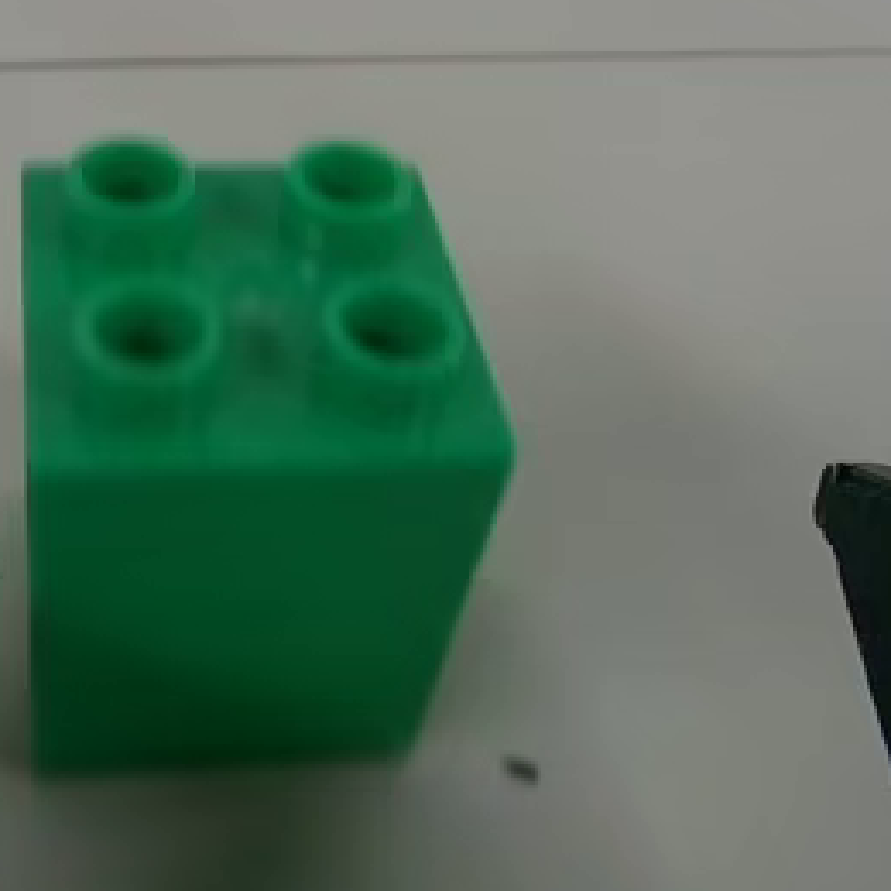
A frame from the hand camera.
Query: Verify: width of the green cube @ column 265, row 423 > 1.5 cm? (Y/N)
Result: Y
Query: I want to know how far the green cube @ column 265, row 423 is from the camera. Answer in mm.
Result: Maybe 90 mm.
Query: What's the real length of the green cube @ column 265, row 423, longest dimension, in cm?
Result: Somewhere around 4.8 cm.
